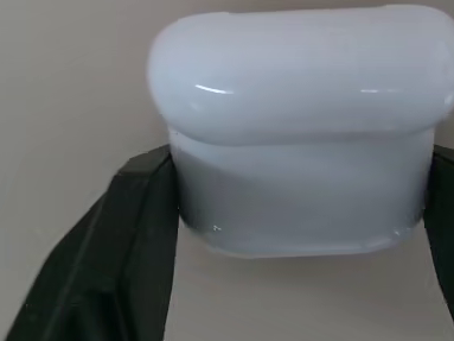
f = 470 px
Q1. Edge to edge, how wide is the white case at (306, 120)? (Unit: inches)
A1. 1.8

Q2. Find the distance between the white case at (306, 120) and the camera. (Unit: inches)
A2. 2.8

